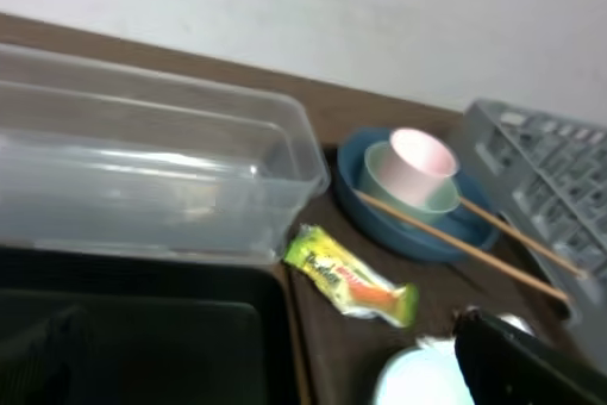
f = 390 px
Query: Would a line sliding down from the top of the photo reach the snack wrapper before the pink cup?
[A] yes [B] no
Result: B
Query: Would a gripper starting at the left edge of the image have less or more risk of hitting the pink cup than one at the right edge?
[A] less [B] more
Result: A
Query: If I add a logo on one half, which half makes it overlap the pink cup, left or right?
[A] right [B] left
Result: A
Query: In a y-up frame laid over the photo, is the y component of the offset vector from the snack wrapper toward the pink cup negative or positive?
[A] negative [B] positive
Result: B
